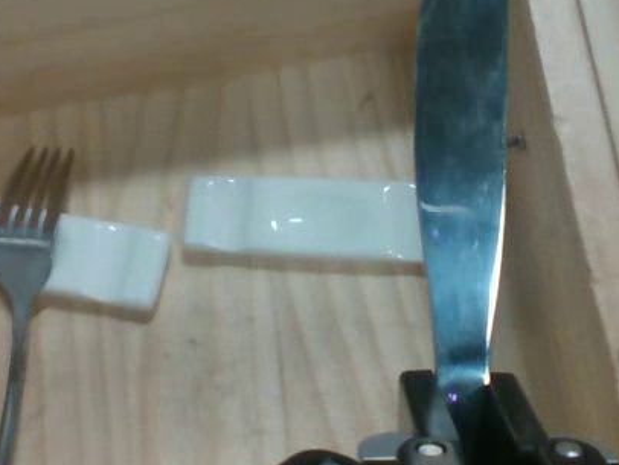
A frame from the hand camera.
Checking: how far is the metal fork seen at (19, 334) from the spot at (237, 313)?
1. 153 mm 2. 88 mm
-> 2
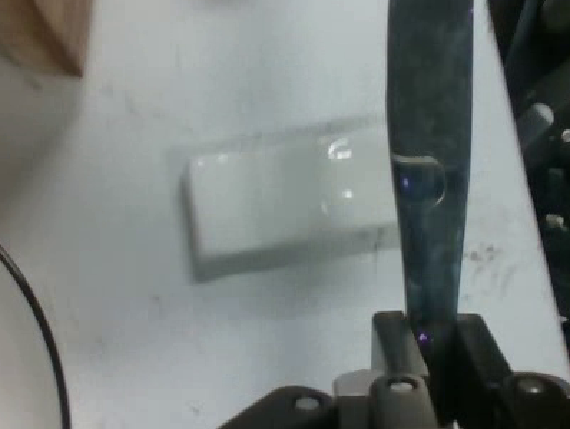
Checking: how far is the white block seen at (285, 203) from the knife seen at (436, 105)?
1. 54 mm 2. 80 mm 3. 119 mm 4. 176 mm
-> 2
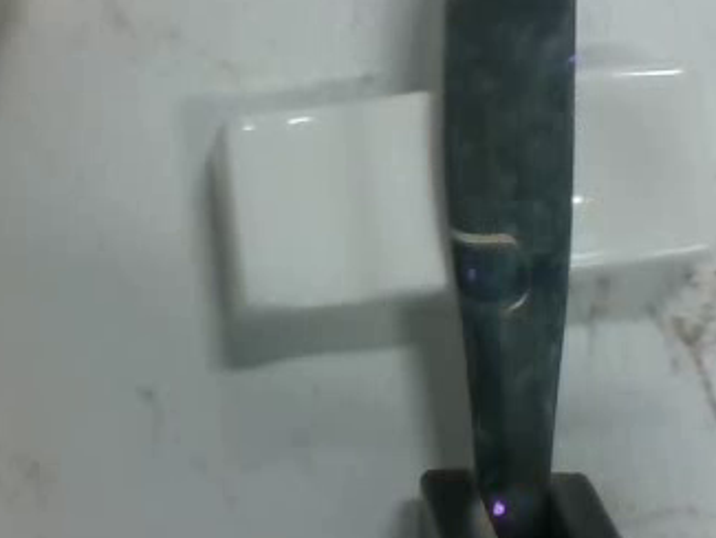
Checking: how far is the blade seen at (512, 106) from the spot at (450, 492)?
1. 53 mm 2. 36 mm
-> 1
